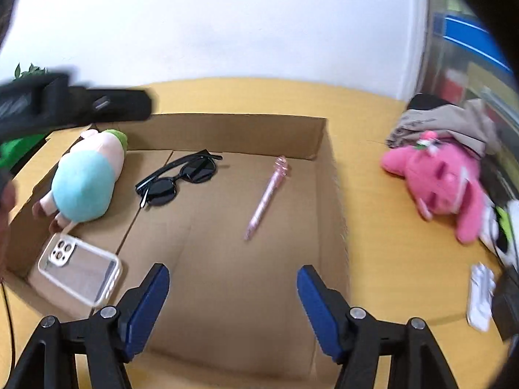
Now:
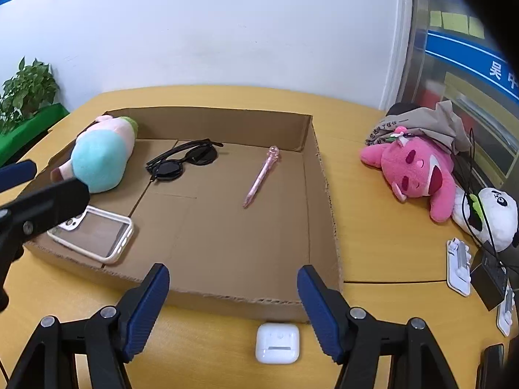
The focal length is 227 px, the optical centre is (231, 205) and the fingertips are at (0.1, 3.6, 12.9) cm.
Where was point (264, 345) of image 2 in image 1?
out of view
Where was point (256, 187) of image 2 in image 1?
[260, 214]
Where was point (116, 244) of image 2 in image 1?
[104, 287]
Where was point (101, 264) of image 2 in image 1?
[90, 309]
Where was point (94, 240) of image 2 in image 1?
[83, 280]
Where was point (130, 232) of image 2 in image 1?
[117, 272]
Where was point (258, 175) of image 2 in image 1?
[262, 196]
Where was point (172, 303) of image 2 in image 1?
[164, 364]
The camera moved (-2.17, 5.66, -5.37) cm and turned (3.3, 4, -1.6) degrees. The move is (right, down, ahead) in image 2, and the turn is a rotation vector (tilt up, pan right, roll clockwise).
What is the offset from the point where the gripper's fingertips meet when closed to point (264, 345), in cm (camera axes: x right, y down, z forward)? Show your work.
Same point in image 1: out of view, so can't triangulate
Estimated depth ≈ 18.4 cm
Right of the camera ≈ 3.1 cm
Down from the camera ≈ 13.2 cm
From the fingertips = (right, down, depth) - fingertips = (3.1, 13.2, 18.4) - (0.1, 3.6, 12.9) = (3.0, 9.6, 5.5) cm
If I closed now, would that point be between the fingertips? no
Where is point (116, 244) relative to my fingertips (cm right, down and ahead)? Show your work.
Same point in image 1: (104, 287)
Lens distortion: too large to triangulate
Estimated depth ≈ 28.0 cm
Right of the camera ≈ -15.9 cm
Down from the camera ≈ 5.3 cm
From the fingertips = (right, down, depth) - fingertips = (-15.9, 5.3, 28.0) - (0.1, 3.6, 12.9) = (-16.0, 1.7, 15.1) cm
If I closed now, would that point be between the fingertips? no
